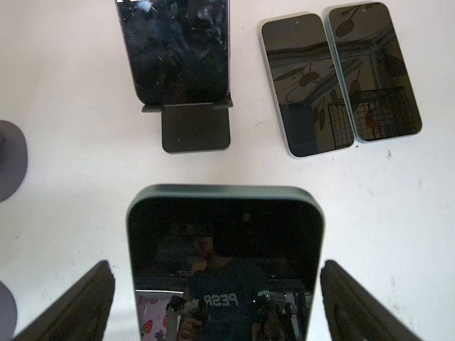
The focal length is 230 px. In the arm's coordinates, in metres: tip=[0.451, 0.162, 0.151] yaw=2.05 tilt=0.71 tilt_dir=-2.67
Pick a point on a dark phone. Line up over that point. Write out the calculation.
Dark phone: at (222, 262)
Where the gripper would land: (215, 272)
Gap right in the picture ≈ 0.003 m
Gap up in the picture ≈ 0.005 m
Picture right, in the arm's axes = (cos(yaw), sin(yaw)) = (cos(2.05), sin(2.05)) = (-0.461, 0.887)
Picture up, in the arm's axes = (-sin(yaw), cos(yaw)) = (-0.887, -0.461)
Move = gap right · picture right + gap up · picture up = 0.003 · (-0.461, 0.887) + 0.005 · (-0.887, -0.461) = (-0.006, 0.000) m
New position = tip + move = (0.451, 0.162) + (-0.006, 0.000) = (0.445, 0.162) m
Length of the move = √((-0.006)² + 0.000²) = 0.006 m
Lined up before the move (within 0.02 m)? 0.006 < 0.02, so yes
